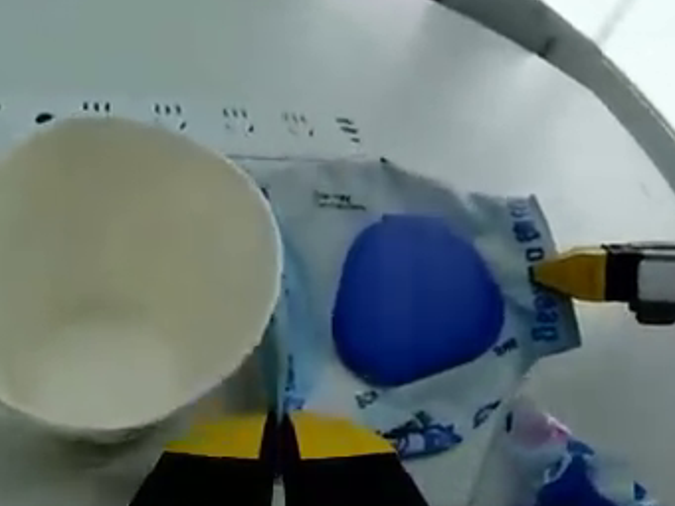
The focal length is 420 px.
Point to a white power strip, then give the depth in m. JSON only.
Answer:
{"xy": [210, 127], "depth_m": 0.229}

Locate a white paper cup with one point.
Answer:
(103, 271)

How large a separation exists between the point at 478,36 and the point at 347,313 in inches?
25.56

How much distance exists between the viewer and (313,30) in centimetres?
36.5

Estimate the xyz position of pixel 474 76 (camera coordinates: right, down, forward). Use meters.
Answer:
(0.175, -0.216, 0.473)

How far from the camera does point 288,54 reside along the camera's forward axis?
1.037 ft

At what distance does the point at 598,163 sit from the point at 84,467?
0.64m

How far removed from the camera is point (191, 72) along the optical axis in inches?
9.97

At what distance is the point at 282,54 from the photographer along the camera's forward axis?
0.31 m

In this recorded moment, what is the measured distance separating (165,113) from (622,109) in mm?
2440

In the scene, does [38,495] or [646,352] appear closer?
[38,495]

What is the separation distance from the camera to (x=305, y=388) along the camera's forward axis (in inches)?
5.70

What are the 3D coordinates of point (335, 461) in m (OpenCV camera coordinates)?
(0.000, 0.046, 0.085)

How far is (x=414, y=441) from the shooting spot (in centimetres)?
16.2

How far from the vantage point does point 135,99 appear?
217 mm

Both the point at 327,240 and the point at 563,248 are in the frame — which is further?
the point at 563,248

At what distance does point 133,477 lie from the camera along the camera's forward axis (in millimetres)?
116

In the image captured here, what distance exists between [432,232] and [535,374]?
0.11 metres

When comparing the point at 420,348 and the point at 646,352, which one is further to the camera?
the point at 646,352

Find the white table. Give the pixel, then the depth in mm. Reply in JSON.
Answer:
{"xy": [139, 10], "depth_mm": 278}
